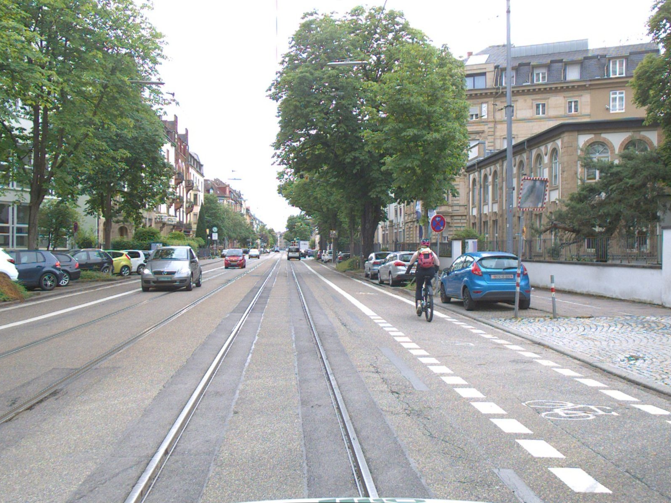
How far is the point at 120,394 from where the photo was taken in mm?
7049

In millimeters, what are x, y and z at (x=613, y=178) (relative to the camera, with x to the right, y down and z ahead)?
(12713, -3165, 30919)

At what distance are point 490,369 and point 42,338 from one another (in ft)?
24.1

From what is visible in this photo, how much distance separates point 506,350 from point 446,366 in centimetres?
205

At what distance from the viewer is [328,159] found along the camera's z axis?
4603 centimetres

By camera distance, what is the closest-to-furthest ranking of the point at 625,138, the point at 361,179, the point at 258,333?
the point at 258,333
the point at 625,138
the point at 361,179

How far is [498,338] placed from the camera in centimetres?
1203

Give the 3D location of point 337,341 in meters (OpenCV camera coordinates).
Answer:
(0.03, 1.41, 11.20)

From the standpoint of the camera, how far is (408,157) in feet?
83.3

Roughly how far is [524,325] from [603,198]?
19.2 metres

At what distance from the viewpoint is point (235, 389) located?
291 inches

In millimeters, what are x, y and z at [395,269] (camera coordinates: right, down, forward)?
(2589, 748, 29306)

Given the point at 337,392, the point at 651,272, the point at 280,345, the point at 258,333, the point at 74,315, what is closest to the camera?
the point at 337,392

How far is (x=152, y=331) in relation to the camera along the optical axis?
484 inches

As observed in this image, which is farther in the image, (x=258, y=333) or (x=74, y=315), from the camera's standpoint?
(x=74, y=315)

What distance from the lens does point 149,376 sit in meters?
8.03

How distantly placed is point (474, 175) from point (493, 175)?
4927mm

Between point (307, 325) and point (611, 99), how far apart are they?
5653 cm

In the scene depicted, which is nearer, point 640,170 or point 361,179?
point 640,170

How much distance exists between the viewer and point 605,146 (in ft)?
121

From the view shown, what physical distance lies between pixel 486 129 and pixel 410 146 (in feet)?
137

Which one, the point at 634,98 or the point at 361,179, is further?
the point at 361,179

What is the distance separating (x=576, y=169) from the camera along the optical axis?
3711 cm
